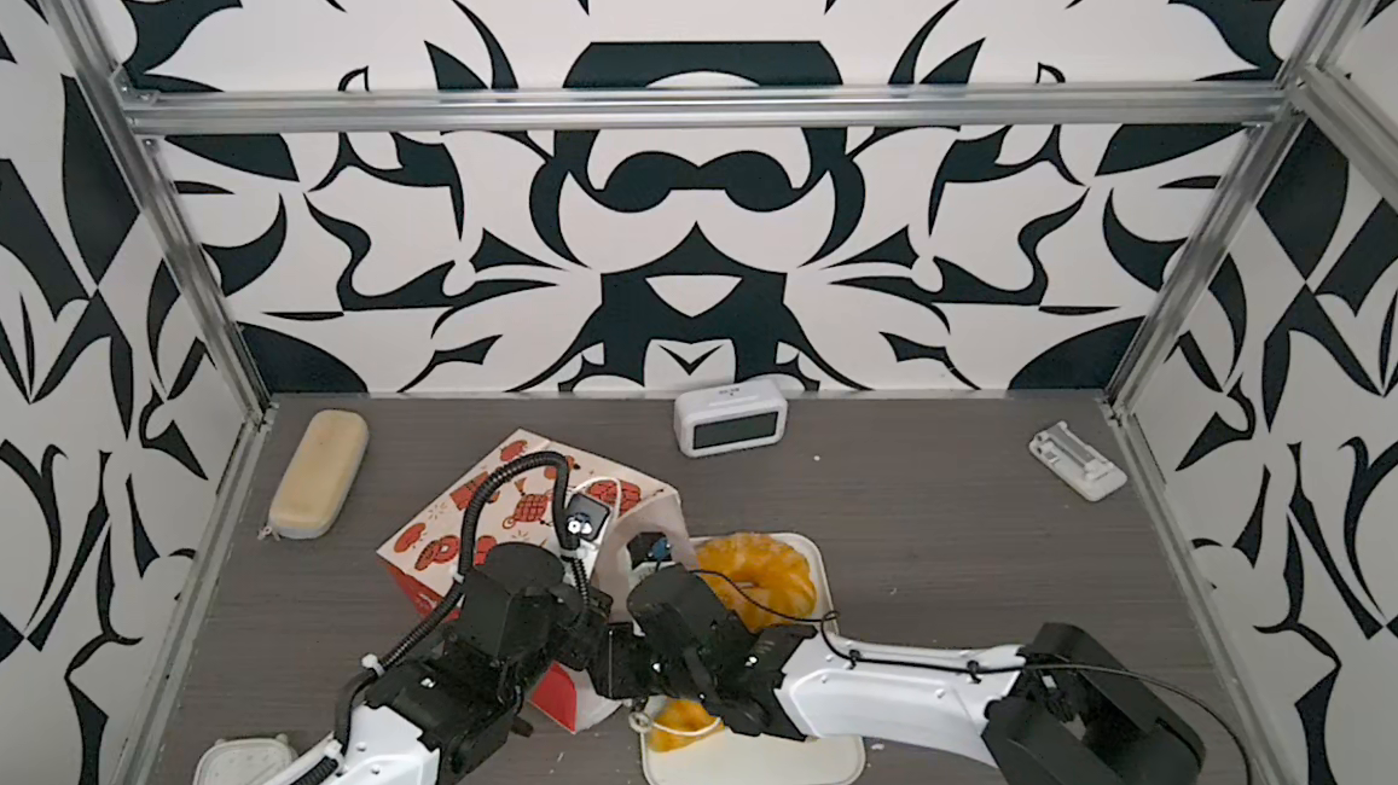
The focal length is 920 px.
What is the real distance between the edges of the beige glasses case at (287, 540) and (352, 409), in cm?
19.0
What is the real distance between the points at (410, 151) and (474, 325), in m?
0.241
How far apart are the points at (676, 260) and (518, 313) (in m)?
0.213
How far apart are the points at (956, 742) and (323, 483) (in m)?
0.802
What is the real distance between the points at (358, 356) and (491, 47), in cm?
46.1
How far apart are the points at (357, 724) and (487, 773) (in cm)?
9.9
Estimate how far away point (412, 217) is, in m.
1.073
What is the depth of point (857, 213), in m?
1.070
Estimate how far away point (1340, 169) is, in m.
0.879
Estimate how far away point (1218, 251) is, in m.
1.069
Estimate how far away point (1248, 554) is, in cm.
102.5
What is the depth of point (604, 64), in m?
0.932
